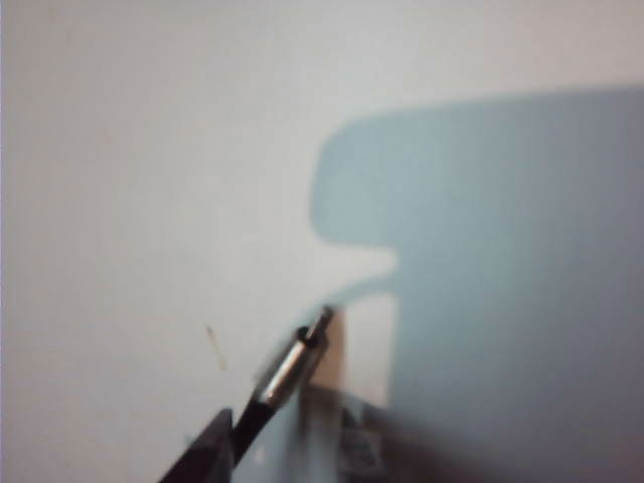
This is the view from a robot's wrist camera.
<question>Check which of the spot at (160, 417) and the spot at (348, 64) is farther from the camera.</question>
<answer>The spot at (160, 417) is further.</answer>
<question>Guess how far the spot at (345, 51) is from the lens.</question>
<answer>Around 0.088 m.</answer>
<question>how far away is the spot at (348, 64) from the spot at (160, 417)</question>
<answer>approx 0.132 m</answer>
